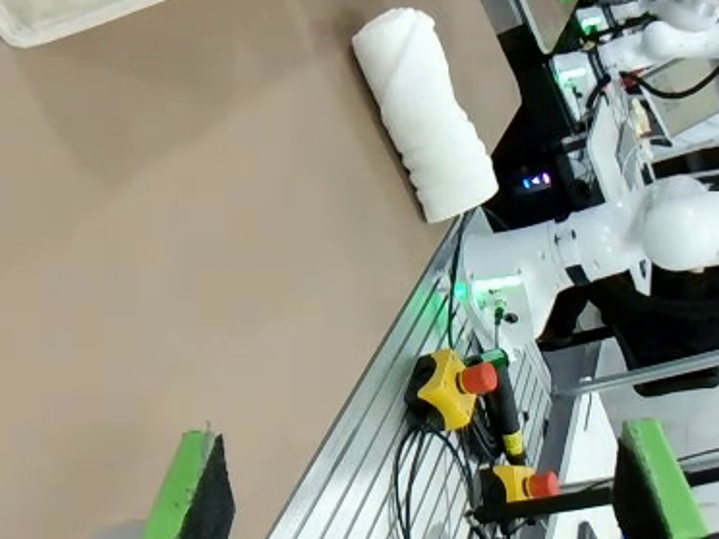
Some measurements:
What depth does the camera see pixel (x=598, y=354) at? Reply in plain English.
In camera coordinates, pixel (x=598, y=354) has a depth of 2777 millimetres.
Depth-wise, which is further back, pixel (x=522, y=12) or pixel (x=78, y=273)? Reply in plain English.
As for pixel (x=522, y=12) and pixel (x=78, y=273), the farther away is pixel (x=522, y=12).
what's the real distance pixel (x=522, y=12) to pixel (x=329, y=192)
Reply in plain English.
Pixel (x=522, y=12) and pixel (x=329, y=192) sit about 1517 millimetres from each other.
